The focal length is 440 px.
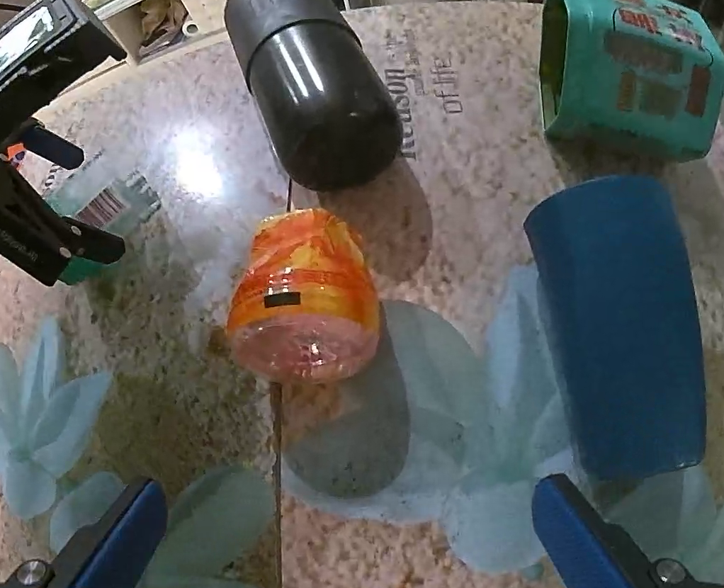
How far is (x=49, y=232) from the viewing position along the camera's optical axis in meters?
0.172

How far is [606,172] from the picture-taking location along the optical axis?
0.228 meters

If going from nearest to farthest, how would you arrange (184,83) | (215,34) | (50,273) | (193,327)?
1. (50,273)
2. (193,327)
3. (184,83)
4. (215,34)

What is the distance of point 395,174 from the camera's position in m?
0.247

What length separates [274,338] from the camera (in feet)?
0.539

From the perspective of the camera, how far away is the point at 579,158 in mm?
234

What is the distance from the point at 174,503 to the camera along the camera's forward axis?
19.7 centimetres

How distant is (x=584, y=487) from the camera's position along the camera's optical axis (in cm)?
17.0

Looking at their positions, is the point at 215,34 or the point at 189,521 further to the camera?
the point at 215,34

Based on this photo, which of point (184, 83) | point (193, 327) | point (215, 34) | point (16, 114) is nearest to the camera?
point (16, 114)

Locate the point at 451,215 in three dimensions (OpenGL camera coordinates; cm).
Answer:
(4.8, 4.4, -23.1)

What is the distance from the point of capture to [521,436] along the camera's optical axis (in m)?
0.184

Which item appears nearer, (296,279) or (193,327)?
(296,279)

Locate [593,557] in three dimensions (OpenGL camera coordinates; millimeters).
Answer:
(50, -54, -70)

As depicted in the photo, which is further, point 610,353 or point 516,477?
point 516,477

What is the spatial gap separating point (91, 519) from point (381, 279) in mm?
225

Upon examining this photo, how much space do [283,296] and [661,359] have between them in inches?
5.59

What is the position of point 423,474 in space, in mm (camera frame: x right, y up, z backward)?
(29, -82, -185)

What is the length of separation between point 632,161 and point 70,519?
0.422 metres

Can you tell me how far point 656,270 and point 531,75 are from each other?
19.4cm

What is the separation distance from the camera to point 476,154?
24.5cm

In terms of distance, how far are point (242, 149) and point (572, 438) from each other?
0.859 feet

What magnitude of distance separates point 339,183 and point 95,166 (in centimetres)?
14.8
